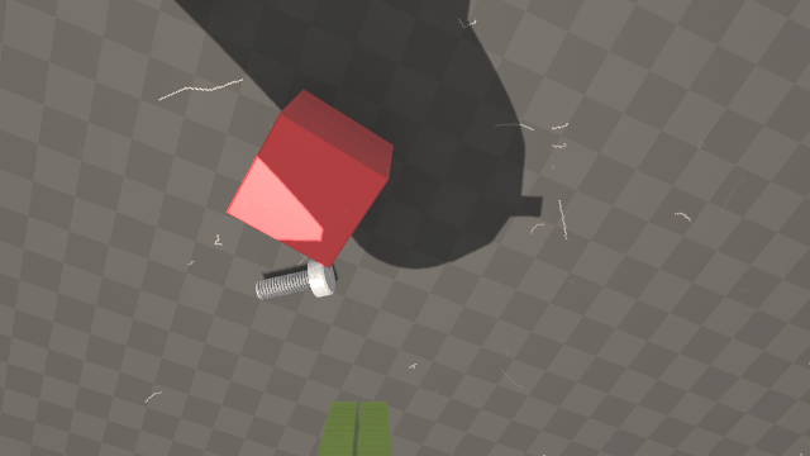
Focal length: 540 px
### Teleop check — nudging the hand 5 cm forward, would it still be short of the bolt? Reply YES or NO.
YES.

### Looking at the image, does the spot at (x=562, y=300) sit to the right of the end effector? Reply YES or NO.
YES.

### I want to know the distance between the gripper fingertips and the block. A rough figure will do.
10 cm.

